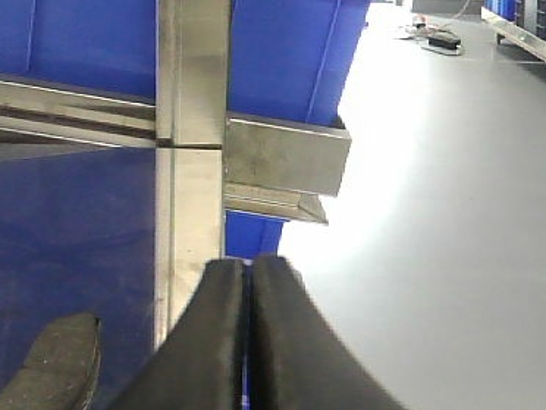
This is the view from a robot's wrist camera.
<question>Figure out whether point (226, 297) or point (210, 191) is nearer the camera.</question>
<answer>point (226, 297)</answer>
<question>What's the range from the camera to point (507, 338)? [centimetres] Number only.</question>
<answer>207.9</answer>
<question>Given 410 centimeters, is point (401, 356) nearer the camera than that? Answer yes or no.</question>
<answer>Yes</answer>
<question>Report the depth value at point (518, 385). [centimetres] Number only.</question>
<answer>191.0</answer>
